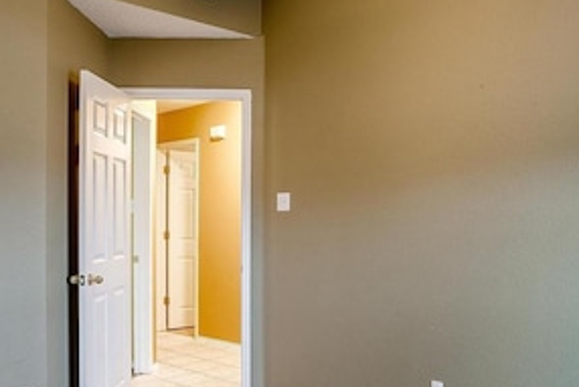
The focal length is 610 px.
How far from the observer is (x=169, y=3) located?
3.78 metres

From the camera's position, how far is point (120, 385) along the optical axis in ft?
13.0

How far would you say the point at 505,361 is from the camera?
282cm

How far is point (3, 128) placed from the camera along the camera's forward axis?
126 inches

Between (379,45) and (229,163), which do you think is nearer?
(379,45)

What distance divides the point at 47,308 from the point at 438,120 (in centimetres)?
225

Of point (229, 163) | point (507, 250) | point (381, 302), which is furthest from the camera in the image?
point (229, 163)

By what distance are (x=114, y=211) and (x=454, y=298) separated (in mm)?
2121

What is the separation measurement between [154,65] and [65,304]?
1619mm

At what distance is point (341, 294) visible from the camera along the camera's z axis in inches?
144

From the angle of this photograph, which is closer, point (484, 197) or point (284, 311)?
point (484, 197)

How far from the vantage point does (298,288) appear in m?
3.91

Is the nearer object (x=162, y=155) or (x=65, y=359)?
(x=65, y=359)

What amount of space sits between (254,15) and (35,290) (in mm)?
2171

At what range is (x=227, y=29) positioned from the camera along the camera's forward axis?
4.05 meters

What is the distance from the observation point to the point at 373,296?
347 centimetres

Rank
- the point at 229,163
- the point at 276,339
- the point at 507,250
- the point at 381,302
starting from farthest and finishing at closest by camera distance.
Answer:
1. the point at 229,163
2. the point at 276,339
3. the point at 381,302
4. the point at 507,250

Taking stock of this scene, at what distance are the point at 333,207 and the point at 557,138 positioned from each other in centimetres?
145

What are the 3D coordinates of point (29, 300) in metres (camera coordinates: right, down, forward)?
(-1.29, 0.55, 3.24)

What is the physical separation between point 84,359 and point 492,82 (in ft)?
8.58

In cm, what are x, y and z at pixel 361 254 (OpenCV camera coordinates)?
(43, 36, 354)

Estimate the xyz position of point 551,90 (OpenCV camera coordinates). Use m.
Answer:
(1.21, -0.47, 2.71)

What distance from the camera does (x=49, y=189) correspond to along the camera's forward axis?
3365 millimetres
